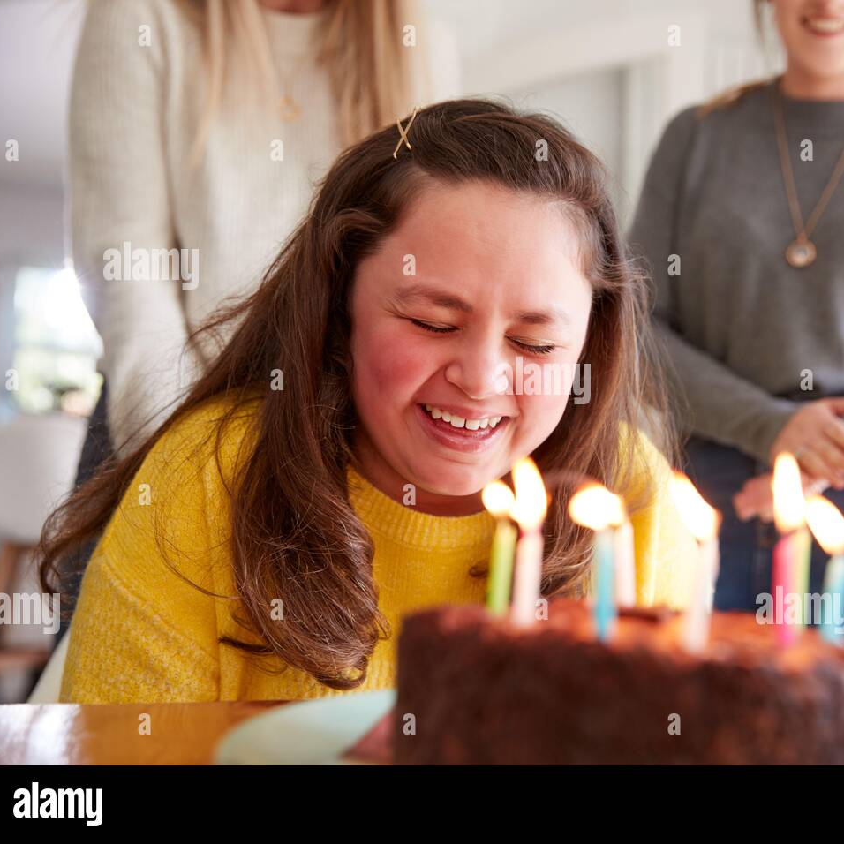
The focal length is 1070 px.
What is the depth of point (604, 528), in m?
0.466
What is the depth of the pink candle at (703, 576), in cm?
46.6
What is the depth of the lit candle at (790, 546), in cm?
50.5
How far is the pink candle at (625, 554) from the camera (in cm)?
56.4
